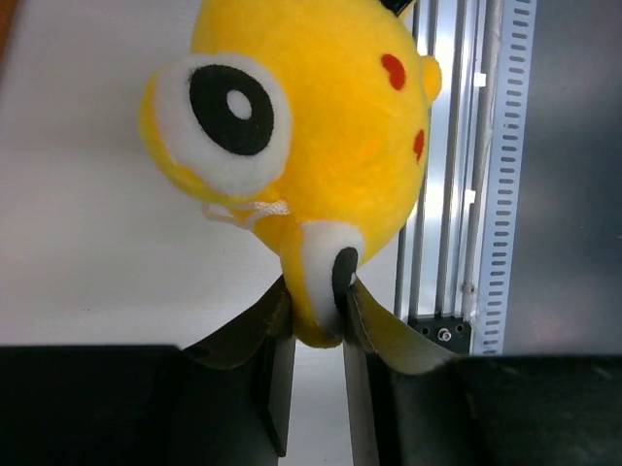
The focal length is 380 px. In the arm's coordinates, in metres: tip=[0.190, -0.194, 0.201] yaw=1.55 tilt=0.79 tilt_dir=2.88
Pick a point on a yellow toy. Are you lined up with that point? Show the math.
Yellow toy: pixel (290, 120)
Spot straight below the gripper: (318, 282)
Gap right in the image ≈ -0.014 m
Gap up in the image ≈ 0.056 m
Image right, in the arm's axes = (cos(yaw), sin(yaw)) = (cos(1.55), sin(1.55)) = (0.021, 1.000)
Image up, in the arm's axes = (-sin(yaw), cos(yaw)) = (-1.000, 0.021)
Move = gap right × image right + gap up × image up = -0.014 × (0.021, 1.000) + 0.056 × (-1.000, 0.021) = (-0.056, -0.013) m
Target = tip + move = (0.190, -0.194) + (-0.056, -0.013) = (0.134, -0.207) m
Length of the move = √((-0.056)² + (-0.013)²) = 0.057 m
Lined up (within 0.02 m)? 0.057 ≥ 0.02, so no
